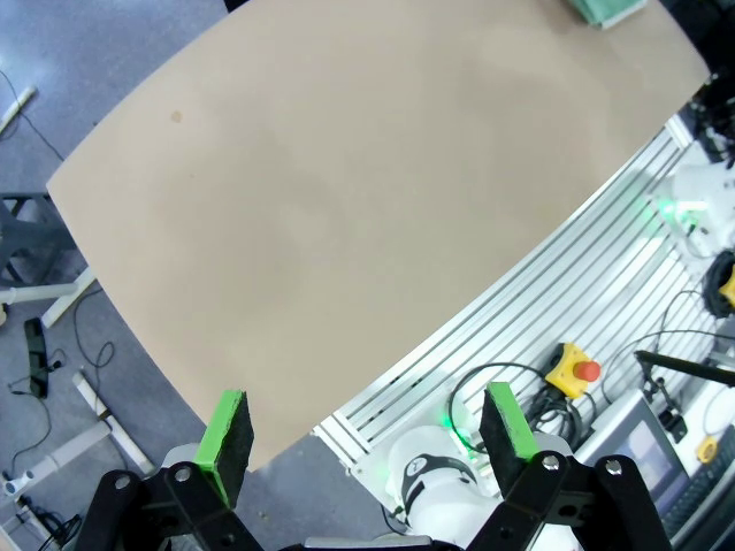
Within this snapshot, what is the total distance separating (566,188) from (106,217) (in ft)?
2.362

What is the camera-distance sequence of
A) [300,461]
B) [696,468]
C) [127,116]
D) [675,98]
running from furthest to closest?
[300,461] → [696,468] → [675,98] → [127,116]

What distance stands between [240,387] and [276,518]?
1.226 metres

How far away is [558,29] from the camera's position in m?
0.587

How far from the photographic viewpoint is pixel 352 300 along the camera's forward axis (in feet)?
1.905

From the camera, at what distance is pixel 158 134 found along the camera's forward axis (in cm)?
56.4

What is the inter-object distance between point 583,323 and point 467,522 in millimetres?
474

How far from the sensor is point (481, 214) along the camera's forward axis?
58.6 cm

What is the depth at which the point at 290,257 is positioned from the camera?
57.6 centimetres

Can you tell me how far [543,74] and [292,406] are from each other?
25.72 inches

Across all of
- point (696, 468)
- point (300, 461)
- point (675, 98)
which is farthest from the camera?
point (300, 461)

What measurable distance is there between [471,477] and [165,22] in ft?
6.333

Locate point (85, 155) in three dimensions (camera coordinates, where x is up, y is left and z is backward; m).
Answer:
(0.199, 0.463, -0.558)

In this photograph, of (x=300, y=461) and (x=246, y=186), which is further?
(x=300, y=461)

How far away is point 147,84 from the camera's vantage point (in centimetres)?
56.1

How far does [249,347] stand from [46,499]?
1.989 meters

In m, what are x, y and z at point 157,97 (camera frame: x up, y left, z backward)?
(0.284, 0.332, -0.562)

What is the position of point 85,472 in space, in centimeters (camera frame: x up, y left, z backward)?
(-88.6, 128.1, -143.7)

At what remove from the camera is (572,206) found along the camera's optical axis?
1.943ft

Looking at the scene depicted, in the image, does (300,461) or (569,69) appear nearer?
(569,69)

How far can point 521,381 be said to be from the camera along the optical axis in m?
0.731

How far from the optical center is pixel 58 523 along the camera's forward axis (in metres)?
1.442

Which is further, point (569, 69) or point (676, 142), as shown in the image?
point (676, 142)
